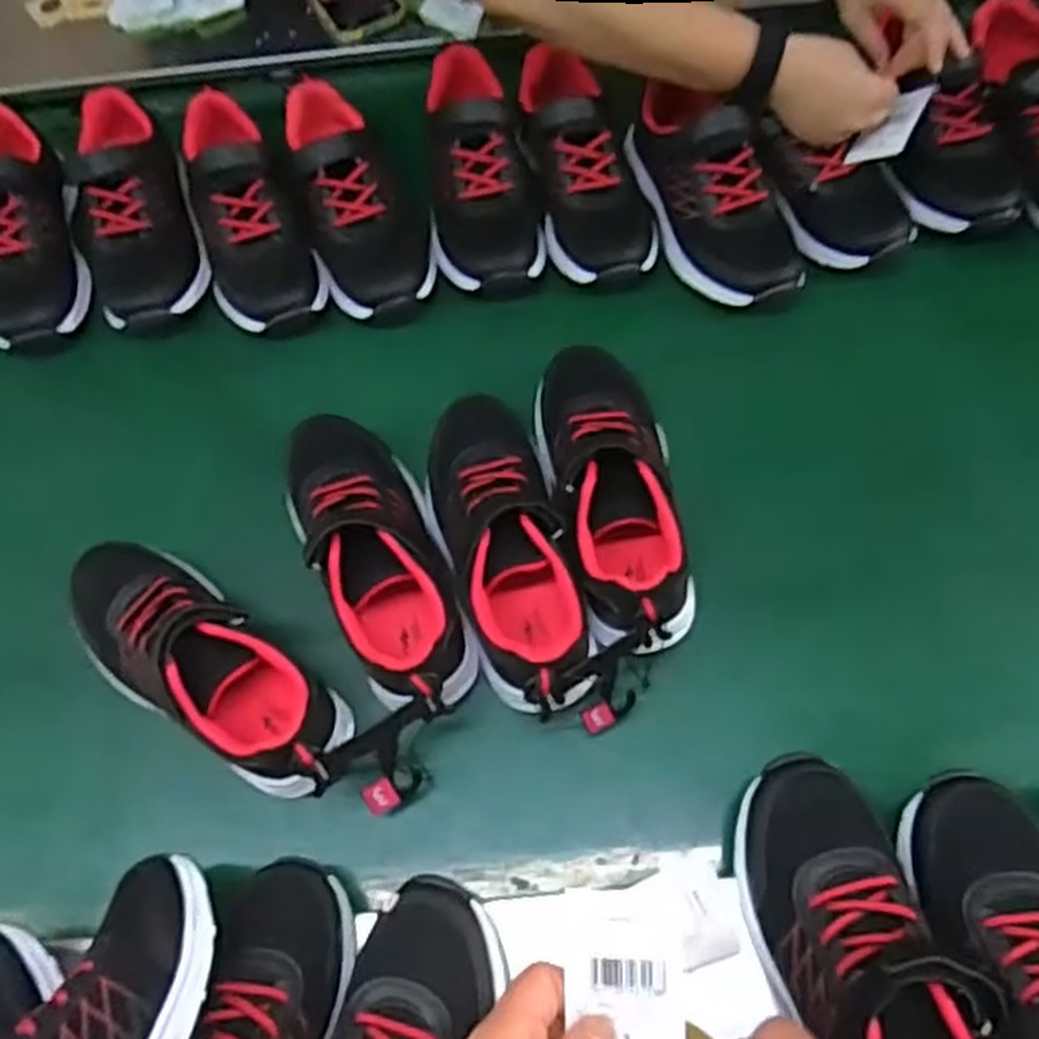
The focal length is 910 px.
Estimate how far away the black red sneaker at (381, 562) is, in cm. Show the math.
Edges: (333, 414), (440, 709)
Physical size parallel to the image plane ≈ 22.2 cm
Size in the image = √((440 - 333)² + (709 - 414)²) = 314 px
Distance from the camera = focal length · physical size / size in the image = 910 · 22.2 / 314 = 64.3 cm
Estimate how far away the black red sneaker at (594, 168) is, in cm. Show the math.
Edges: (558, 48), (612, 283)
Physical size parallel to the image plane ≈ 20.5 cm
Size in the image = √((612 - 558)² + (283 - 48)²) = 241 px
Distance from the camera = focal length · physical size / size in the image = 910 · 20.5 / 241 = 77.4 cm
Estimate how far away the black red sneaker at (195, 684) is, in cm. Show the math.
Edges: (70, 575), (326, 781)
Physical size parallel to the image plane ≈ 22.1 cm
Size in the image = √((326 - 70)² + (781 - 575)²) = 329 px
Distance from the camera = focal length · physical size / size in the image = 910 · 22.1 / 329 = 61.1 cm
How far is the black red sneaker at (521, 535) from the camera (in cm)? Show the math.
Edges: (455, 400), (562, 711)
Physical size parallel to the image plane ≈ 23.1 cm
Size in the image = √((562 - 455)² + (711 - 400)²) = 329 px
Distance from the camera = focal length · physical size / size in the image = 910 · 23.1 / 329 = 63.9 cm
